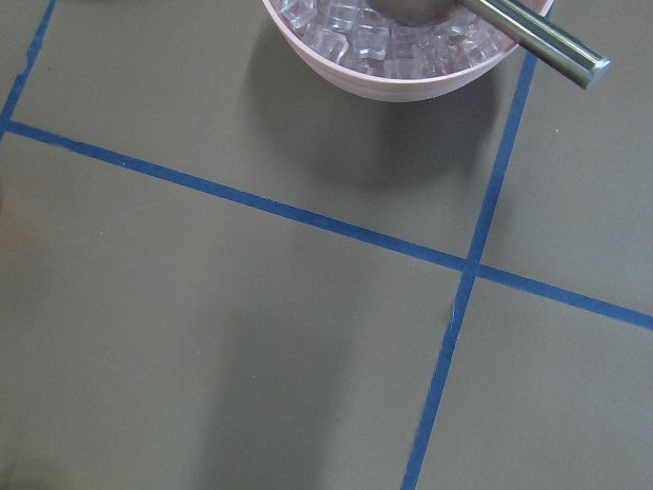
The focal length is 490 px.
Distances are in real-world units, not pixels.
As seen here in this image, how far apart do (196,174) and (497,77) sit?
252 millimetres

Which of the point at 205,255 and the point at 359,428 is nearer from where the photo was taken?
the point at 359,428

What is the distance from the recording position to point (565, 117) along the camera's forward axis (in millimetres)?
379

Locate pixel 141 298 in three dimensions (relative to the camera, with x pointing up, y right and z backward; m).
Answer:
(-0.041, -0.142, -0.376)

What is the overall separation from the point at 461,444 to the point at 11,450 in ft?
1.095

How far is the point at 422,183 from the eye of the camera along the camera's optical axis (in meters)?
0.378

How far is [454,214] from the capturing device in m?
0.373

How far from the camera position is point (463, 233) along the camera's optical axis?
37.1 centimetres

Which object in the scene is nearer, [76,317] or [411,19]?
[411,19]

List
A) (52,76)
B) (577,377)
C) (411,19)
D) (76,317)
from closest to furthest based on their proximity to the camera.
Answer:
(411,19) → (577,377) → (76,317) → (52,76)

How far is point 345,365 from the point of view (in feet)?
1.188

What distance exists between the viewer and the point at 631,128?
0.376 meters

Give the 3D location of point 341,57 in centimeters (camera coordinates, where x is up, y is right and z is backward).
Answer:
(13.2, 1.1, -34.3)

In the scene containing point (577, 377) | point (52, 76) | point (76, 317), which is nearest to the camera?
point (577, 377)

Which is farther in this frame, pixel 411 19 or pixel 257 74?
pixel 257 74

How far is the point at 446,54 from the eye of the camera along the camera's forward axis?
333 mm

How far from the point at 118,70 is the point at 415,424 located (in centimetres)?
36.6

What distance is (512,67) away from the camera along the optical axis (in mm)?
387

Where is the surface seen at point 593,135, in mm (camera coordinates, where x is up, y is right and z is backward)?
(85, 208, -376)

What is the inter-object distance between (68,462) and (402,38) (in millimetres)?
390

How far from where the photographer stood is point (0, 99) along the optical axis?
0.405m

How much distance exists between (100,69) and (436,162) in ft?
0.941

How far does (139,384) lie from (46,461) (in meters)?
0.088
